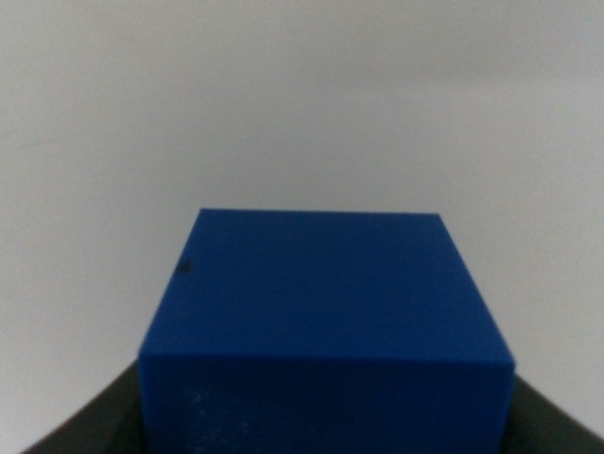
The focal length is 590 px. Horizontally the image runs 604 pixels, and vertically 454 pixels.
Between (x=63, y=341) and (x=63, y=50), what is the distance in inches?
4.18

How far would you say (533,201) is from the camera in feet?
0.703

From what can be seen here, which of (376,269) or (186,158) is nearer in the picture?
(376,269)

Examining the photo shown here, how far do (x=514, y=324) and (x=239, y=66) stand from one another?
13.8 centimetres

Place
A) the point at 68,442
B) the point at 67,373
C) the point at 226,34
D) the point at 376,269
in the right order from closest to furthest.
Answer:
the point at 68,442 < the point at 376,269 < the point at 226,34 < the point at 67,373

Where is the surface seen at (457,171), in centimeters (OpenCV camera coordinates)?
(5.4, -1.9, 21.0)

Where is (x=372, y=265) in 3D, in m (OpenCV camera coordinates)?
(0.014, 0.007, 0.115)

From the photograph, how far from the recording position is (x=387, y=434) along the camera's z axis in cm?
9.0

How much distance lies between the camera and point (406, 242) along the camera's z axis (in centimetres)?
12.6

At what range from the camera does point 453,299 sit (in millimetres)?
103

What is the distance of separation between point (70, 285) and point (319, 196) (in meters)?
0.097

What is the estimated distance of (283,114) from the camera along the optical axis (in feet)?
0.660

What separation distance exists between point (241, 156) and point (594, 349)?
0.151 metres

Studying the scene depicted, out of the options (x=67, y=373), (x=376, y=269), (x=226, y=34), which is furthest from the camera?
(x=67, y=373)

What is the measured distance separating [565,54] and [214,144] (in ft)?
0.395

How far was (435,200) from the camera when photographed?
21.3 cm

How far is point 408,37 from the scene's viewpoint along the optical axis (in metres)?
0.195

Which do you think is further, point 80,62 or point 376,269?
point 80,62

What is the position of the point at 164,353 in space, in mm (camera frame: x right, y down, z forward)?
(-20, 18, 85)

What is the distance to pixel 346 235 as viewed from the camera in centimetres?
12.8

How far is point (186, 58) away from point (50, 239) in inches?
3.20

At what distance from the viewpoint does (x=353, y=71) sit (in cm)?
19.8
